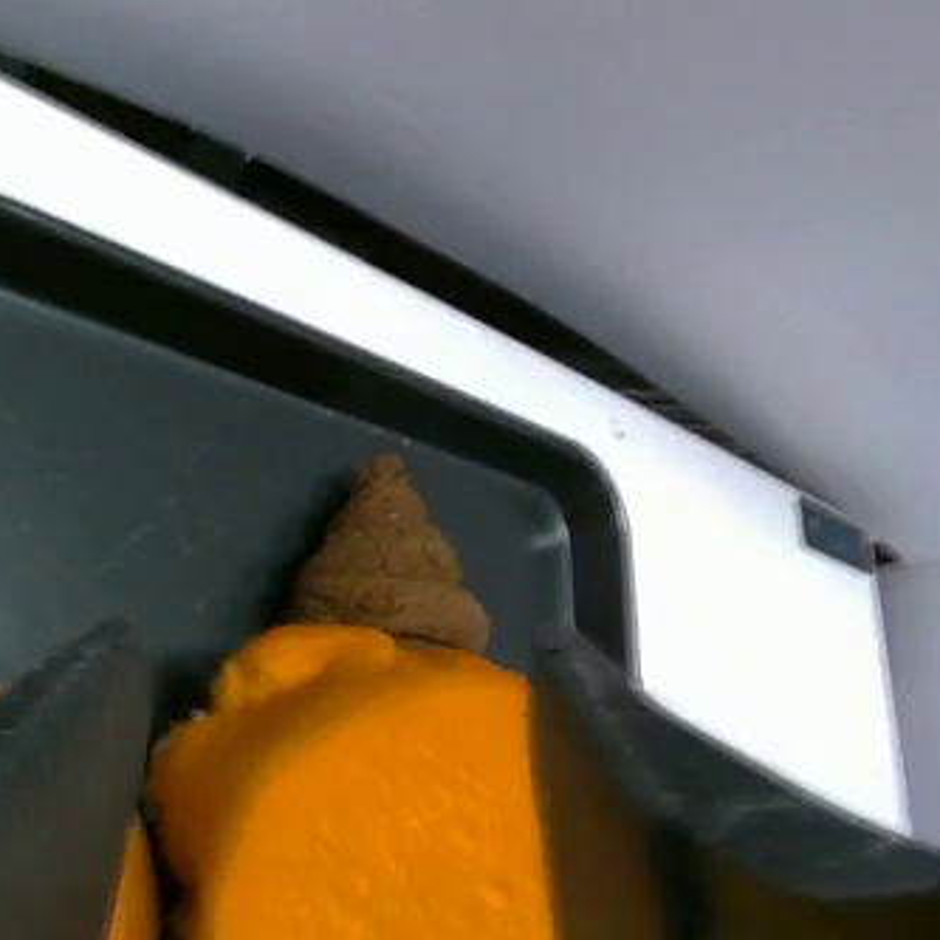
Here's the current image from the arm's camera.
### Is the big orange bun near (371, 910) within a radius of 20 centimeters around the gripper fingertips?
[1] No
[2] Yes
[2] Yes

